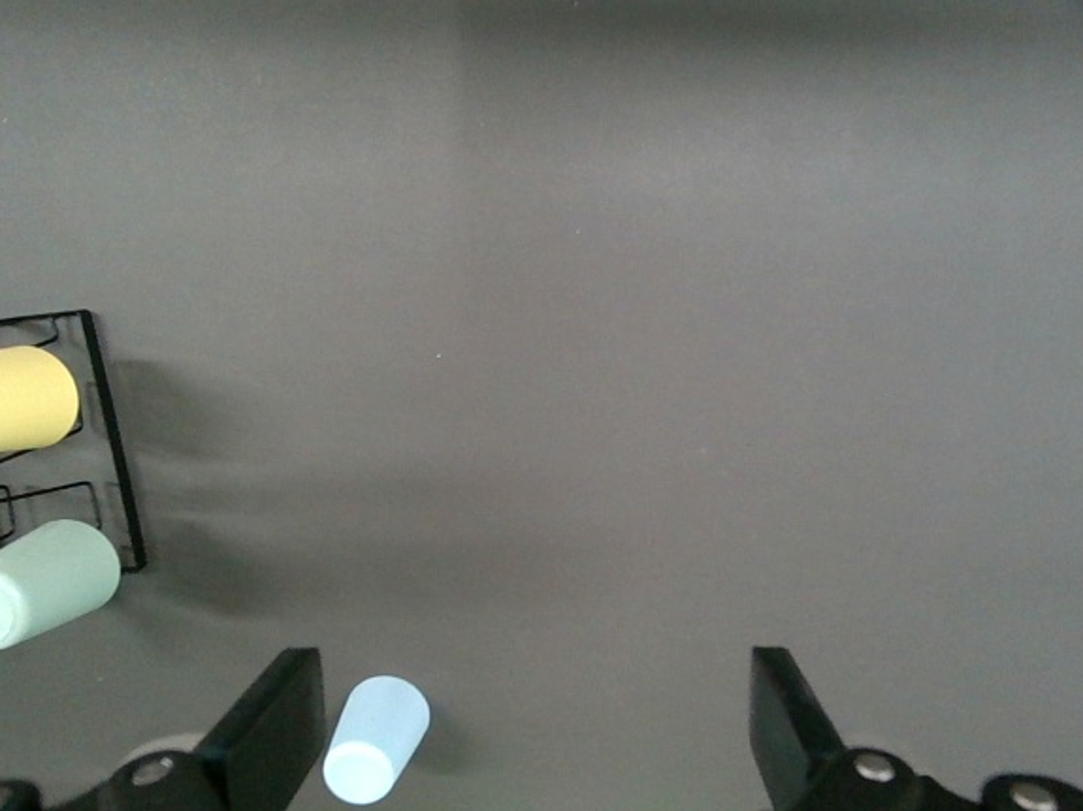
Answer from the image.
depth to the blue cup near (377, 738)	57.9 centimetres
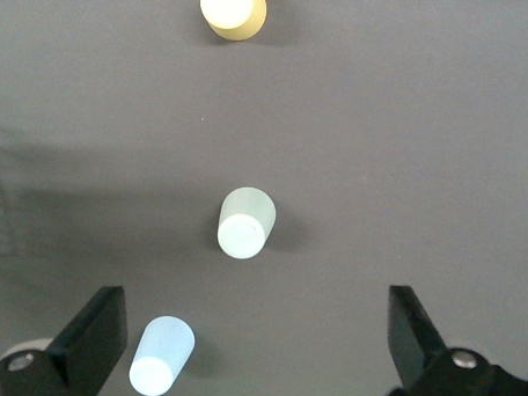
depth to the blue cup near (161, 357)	57.2 centimetres
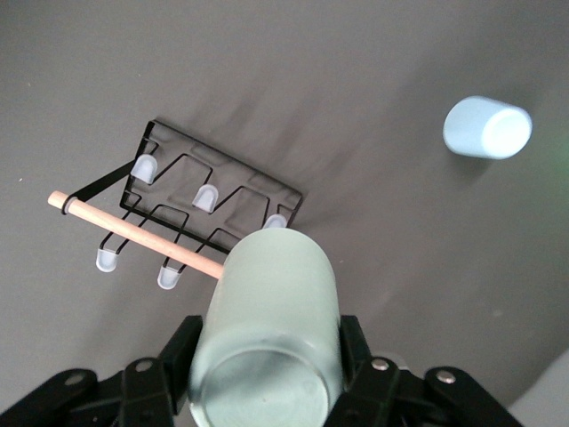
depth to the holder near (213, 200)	32.9 centimetres
